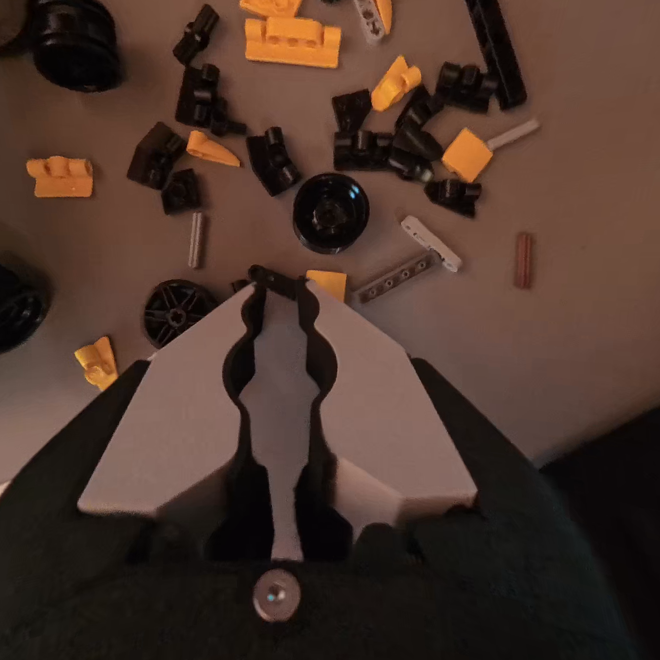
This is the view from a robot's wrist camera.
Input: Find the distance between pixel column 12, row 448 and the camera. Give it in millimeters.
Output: 156 millimeters
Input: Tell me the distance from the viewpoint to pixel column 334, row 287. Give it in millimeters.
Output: 168 millimeters
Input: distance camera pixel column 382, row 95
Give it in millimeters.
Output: 168 millimeters
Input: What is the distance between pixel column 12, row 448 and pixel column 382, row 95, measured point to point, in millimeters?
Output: 219 millimeters
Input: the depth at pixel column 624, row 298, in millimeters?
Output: 190 millimeters
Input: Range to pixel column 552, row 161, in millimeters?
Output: 184 millimeters
